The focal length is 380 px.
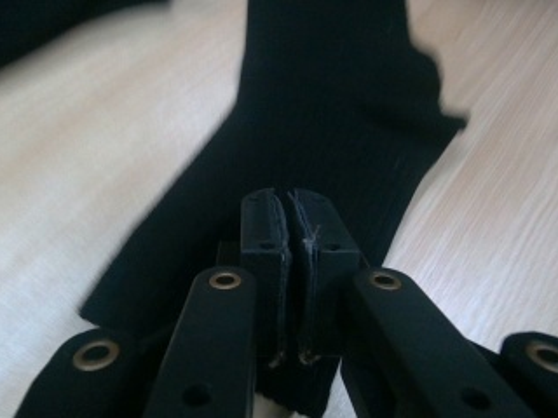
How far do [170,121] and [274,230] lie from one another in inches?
3.19

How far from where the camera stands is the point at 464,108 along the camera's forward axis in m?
0.17

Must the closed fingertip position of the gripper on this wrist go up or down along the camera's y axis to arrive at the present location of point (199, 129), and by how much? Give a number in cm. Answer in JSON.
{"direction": "up", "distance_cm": 3.8}

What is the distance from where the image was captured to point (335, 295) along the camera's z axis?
0.08 meters

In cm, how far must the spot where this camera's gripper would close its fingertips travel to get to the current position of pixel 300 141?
3.8

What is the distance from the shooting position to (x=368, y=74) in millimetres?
166

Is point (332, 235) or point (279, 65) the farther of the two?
point (279, 65)

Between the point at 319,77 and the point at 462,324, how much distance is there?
0.353ft

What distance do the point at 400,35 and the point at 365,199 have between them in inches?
4.09

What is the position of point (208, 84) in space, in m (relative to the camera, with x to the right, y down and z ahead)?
(-0.029, -0.052, 0.154)

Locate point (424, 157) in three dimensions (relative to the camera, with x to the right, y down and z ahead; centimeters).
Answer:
(5.6, -2.0, 15.0)

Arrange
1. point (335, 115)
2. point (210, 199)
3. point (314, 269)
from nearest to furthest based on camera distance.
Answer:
point (314, 269)
point (210, 199)
point (335, 115)

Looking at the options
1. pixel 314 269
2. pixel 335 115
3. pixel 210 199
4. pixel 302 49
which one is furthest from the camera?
pixel 302 49

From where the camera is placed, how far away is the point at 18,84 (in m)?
0.14

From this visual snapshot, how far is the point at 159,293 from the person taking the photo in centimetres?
9.7

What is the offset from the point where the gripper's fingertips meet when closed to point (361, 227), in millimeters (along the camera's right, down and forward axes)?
(25, -2, 4)

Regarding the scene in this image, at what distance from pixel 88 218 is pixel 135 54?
7.7cm

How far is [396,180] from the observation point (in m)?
0.14

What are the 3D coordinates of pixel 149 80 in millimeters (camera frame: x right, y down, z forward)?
(-53, -52, 150)

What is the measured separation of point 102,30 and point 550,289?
0.20 meters

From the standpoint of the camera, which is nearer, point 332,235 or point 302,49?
point 332,235

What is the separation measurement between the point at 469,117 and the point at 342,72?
0.190ft

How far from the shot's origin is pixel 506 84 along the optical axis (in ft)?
0.60

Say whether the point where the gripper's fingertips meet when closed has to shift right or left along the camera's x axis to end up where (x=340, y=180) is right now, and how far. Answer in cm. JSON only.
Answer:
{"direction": "right", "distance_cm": 2.0}

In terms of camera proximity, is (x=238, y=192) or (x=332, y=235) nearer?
(x=332, y=235)

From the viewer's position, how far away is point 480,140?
0.16 m

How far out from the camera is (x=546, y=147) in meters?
0.17
